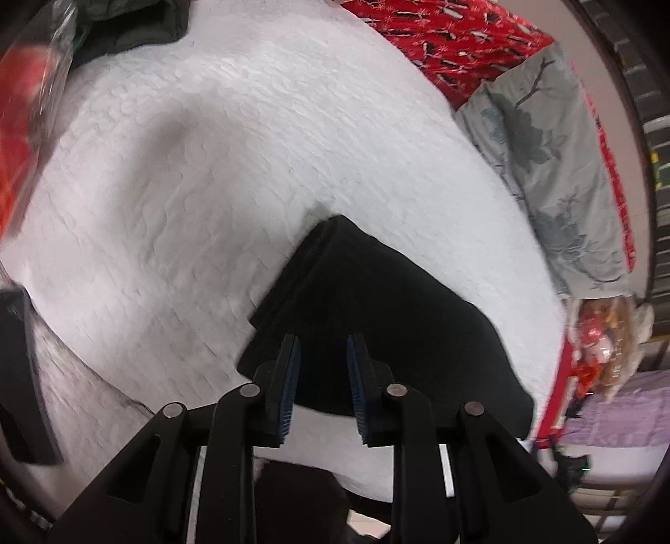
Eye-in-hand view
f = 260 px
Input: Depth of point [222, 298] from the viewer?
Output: approx. 15.9 cm
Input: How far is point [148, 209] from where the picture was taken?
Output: approx. 13.7 cm
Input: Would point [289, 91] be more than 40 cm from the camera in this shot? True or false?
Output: false
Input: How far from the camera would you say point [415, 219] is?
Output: approx. 23.9 cm
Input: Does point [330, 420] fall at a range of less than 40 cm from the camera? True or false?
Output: true
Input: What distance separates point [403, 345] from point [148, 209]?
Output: approx. 21.7 cm
